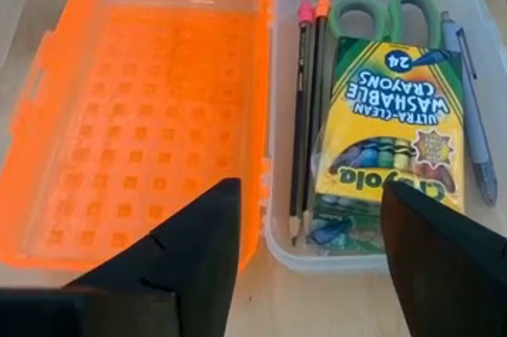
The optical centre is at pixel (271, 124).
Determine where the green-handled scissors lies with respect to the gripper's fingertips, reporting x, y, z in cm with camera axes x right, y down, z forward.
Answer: [7.1, -9.6, 21.4]
